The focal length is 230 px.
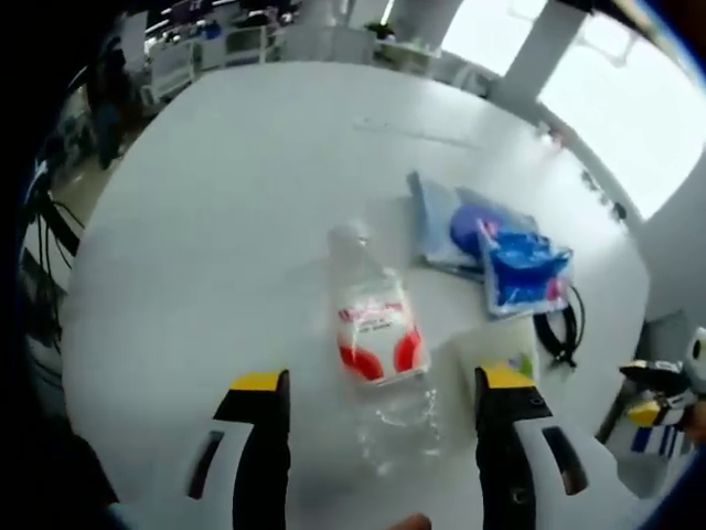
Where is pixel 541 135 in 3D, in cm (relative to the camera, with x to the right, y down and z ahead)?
(90.2, -74.7, 88.1)

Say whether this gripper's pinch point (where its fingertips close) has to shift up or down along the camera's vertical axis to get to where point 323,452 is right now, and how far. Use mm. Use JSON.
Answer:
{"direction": "down", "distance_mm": 75}

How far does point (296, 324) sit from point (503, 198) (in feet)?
1.182

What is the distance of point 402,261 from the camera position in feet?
0.718

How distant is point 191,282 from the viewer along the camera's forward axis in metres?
0.155

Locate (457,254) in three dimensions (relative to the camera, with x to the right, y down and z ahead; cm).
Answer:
(8.3, -1.8, 23.0)

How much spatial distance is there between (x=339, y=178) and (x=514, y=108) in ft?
9.204

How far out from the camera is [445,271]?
22.5 cm

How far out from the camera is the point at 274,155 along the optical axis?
0.826ft

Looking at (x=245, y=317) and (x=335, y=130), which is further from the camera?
(x=335, y=130)

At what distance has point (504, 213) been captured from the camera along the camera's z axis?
287 millimetres

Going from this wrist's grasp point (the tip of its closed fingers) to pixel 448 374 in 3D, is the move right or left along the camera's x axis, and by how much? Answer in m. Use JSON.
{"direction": "right", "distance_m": 0.063}

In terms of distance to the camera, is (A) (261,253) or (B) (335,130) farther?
(B) (335,130)

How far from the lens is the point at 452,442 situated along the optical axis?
0.147 meters

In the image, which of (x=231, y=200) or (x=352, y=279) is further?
(x=231, y=200)

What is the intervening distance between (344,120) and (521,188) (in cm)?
35.8

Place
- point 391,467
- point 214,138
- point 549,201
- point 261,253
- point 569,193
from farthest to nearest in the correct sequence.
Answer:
point 569,193
point 549,201
point 214,138
point 261,253
point 391,467

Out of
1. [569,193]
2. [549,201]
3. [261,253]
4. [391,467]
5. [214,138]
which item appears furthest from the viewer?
[569,193]

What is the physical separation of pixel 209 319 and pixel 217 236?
0.080 m

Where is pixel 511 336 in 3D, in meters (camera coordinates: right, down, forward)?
(0.090, 0.042, 0.133)

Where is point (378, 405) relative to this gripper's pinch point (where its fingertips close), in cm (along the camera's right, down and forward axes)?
(0.5, 4.7, 2.8)

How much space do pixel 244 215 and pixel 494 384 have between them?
0.775ft

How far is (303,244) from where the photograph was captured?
0.660 ft

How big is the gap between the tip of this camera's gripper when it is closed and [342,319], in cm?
2.9

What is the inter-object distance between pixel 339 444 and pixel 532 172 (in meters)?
0.659

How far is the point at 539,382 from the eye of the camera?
191mm

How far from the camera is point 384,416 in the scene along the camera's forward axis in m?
0.149
